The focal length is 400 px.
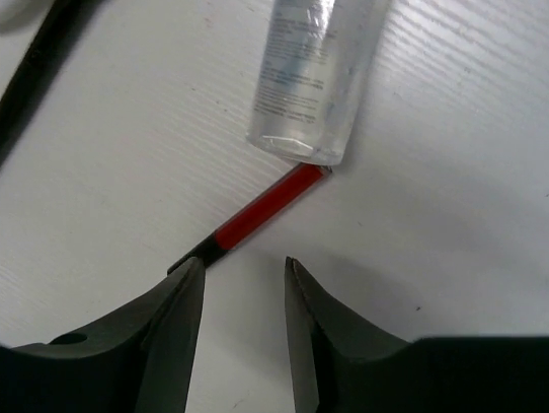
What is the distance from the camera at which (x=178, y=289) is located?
0.108m

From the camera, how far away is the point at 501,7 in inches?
6.10

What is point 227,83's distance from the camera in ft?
0.618

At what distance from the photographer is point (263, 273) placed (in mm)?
210

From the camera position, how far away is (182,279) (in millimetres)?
118

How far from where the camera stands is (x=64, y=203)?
231 mm

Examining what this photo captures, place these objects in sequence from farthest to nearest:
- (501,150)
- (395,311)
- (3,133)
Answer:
(3,133) > (395,311) > (501,150)

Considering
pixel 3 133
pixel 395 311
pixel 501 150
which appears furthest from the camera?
pixel 3 133

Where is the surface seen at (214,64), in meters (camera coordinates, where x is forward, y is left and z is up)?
(0.187, 0.028, 0.066)

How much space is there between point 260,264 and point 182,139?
0.076 meters

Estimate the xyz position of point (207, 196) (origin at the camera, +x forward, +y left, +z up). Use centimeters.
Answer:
(20.6, 3.5, 0.5)

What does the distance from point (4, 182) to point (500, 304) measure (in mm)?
283

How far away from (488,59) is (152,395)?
16.7 cm

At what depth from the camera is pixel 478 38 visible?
0.522 ft

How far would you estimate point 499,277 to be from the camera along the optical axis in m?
0.181

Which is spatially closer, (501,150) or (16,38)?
(501,150)

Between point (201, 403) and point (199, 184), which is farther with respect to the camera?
point (201, 403)

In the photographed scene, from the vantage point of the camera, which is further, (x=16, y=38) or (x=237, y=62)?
(x=16, y=38)

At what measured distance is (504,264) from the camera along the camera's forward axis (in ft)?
0.586

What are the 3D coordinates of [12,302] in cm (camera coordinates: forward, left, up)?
(26.5, 18.3, -6.7)

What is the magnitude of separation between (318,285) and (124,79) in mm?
151

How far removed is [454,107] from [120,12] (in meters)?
0.160
